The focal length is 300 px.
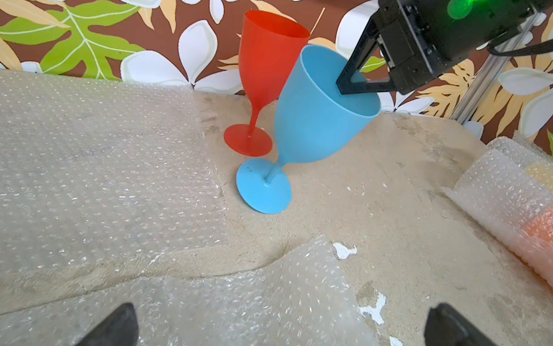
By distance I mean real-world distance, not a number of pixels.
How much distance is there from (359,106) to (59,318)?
29.5 centimetres

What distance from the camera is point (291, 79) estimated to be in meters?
0.26

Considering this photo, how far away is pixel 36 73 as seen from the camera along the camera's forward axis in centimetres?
42.5

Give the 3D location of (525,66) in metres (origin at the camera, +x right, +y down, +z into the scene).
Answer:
(0.599, -0.241, 0.693)

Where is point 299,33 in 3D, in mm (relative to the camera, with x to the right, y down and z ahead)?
(30, -170, 378)

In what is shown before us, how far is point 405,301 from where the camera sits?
324 millimetres

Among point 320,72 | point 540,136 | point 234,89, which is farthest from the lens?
point 540,136

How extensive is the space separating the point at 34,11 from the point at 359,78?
45.9 cm

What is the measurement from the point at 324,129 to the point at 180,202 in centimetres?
17.8

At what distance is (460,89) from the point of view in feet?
2.56

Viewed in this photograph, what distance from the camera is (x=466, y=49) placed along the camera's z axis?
0.20m

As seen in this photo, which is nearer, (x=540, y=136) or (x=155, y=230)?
(x=155, y=230)

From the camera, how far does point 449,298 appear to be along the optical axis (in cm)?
34.3

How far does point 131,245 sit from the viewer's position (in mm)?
283

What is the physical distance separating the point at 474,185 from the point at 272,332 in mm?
370

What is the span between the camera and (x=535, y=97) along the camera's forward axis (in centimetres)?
67.4

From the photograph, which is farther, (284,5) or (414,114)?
(414,114)

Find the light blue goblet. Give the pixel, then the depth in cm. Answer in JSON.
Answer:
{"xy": [317, 119], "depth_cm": 24.8}
